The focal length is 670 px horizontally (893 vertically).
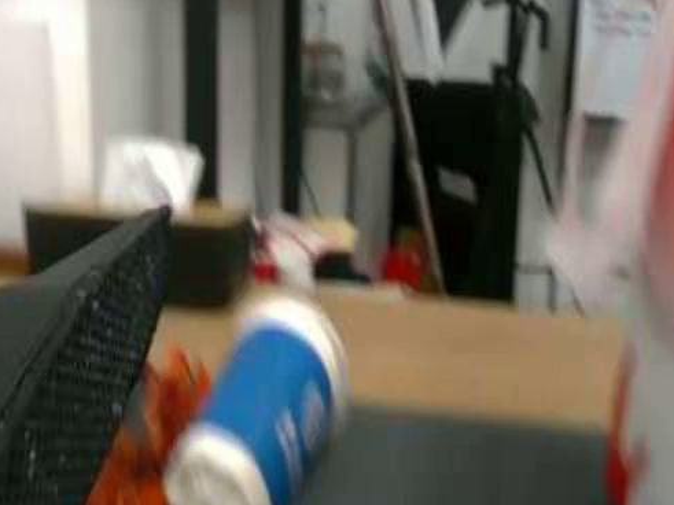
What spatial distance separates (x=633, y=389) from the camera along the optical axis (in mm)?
354

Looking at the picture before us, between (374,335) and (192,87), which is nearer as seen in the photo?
(374,335)

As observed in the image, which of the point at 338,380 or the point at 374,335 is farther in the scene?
the point at 374,335

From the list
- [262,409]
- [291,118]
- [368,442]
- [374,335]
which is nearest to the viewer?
[262,409]

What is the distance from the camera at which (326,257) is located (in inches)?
52.13

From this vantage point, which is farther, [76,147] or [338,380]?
[76,147]

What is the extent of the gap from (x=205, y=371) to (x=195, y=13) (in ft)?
1.516

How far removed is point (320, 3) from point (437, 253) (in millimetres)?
891

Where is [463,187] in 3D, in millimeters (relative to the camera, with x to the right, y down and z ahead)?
(515, -196, 2653)

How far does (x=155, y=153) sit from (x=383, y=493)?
45.0 cm

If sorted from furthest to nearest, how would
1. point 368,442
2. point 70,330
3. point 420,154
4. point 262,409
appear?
point 420,154 → point 368,442 → point 262,409 → point 70,330

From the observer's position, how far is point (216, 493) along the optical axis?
40.3cm

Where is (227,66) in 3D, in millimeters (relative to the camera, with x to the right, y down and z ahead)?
(-180, -233, 1114)

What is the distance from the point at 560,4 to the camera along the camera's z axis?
2.434 m

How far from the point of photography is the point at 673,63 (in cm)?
20.8

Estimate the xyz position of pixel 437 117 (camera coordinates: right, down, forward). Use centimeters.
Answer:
(41.4, -41.3, 267.8)

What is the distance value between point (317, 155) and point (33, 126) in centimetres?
110.1

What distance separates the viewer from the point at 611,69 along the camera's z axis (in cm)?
227.3

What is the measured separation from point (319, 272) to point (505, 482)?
2.873 feet

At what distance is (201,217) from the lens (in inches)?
28.90

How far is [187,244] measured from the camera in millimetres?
727

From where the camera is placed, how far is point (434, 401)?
57.4 cm

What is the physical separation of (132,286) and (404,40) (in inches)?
108.08
